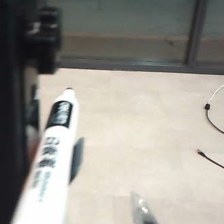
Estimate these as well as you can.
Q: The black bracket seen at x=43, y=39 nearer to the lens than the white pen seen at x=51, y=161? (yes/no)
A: yes
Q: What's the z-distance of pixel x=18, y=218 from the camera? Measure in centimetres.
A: 9.5 centimetres
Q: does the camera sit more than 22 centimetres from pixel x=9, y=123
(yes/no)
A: no
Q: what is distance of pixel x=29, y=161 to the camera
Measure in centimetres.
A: 12.1 centimetres
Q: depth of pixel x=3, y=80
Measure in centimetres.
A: 9.5 centimetres
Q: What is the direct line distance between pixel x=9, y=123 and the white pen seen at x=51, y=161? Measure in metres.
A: 0.025 metres
